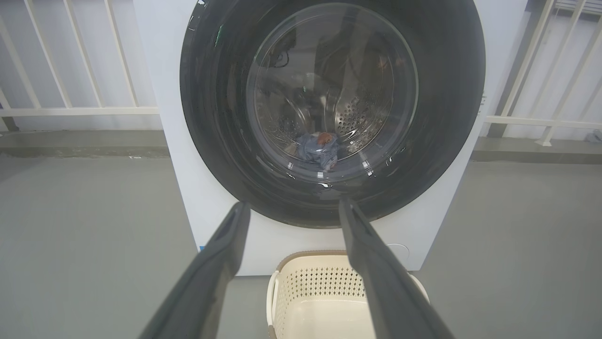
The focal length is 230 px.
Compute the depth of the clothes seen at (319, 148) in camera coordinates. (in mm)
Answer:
513 mm
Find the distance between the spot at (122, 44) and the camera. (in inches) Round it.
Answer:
41 in
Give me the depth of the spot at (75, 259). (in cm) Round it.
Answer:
66 cm
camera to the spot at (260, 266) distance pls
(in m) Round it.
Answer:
0.60 m
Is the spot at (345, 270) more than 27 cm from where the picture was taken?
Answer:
Yep
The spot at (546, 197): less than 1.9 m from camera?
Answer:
Yep
